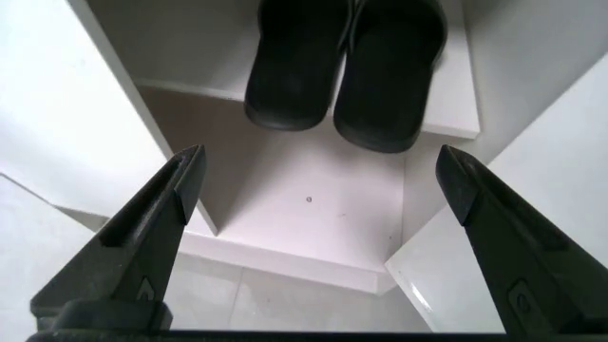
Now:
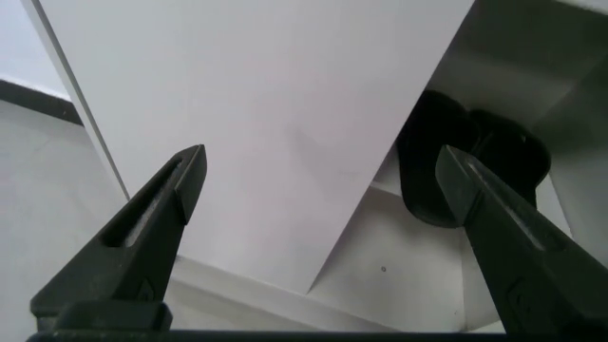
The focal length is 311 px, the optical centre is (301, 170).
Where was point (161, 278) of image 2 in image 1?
on the gripper
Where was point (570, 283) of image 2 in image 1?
on the gripper
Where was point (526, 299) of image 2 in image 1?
on the gripper
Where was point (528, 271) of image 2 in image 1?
on the gripper
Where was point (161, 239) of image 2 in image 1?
on the gripper
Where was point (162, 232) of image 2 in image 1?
on the gripper
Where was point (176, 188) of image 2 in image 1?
on the gripper
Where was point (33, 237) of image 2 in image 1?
out of view
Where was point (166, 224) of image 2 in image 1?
on the gripper
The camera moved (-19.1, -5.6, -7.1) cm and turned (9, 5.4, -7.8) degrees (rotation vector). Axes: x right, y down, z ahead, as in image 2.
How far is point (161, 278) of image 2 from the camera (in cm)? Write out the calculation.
Same point in image 1: it moves with the camera, so can't triangulate
Estimated depth ≈ 8.6 cm
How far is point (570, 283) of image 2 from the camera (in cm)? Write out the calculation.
Same point in image 1: it moves with the camera, so can't triangulate
Estimated depth ≈ 6.7 cm
